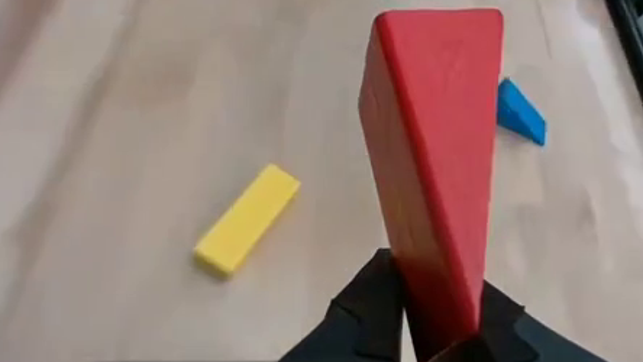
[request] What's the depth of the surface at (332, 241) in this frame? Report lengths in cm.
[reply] It's about 29.5 cm away.
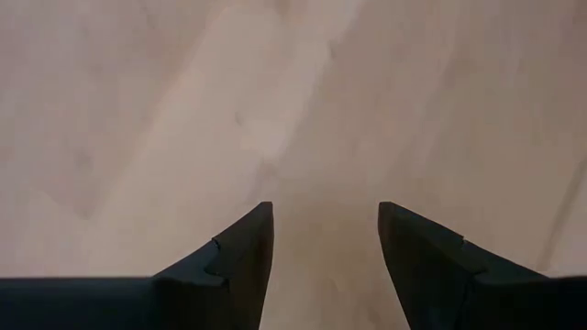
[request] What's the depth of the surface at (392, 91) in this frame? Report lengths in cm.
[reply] It's about 21.7 cm away.
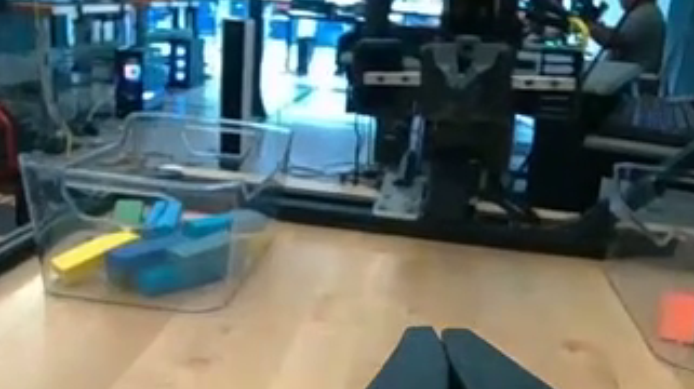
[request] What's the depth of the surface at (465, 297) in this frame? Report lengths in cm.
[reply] It's about 61.0 cm away.
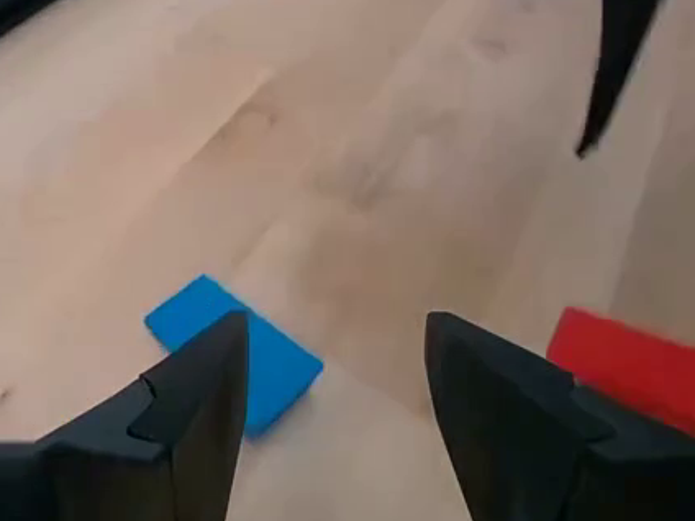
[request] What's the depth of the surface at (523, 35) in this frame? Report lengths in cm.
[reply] It's about 32.4 cm away.
